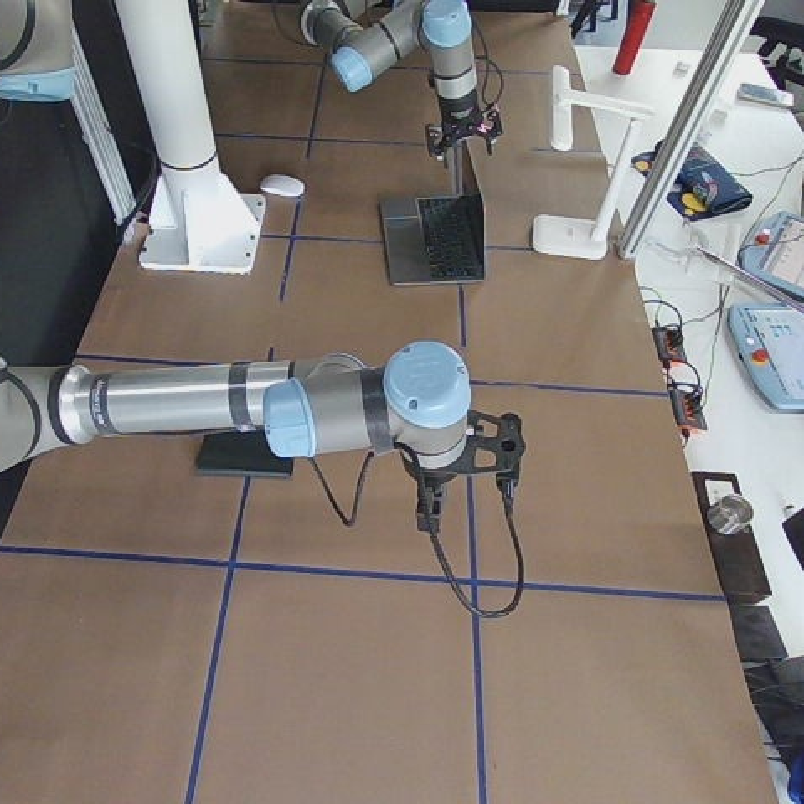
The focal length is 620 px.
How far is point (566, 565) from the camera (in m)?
1.026
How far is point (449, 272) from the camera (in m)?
1.407
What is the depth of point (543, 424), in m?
1.182
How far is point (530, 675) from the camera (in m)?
0.927
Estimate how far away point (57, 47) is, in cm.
66.0
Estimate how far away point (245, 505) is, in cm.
108.6
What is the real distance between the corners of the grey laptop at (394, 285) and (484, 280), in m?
0.204
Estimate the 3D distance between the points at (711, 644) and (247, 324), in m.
1.011
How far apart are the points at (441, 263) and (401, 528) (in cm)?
65.0
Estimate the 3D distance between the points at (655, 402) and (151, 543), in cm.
97.5
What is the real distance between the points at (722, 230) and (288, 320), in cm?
118.7
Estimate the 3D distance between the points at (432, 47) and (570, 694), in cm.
107.0
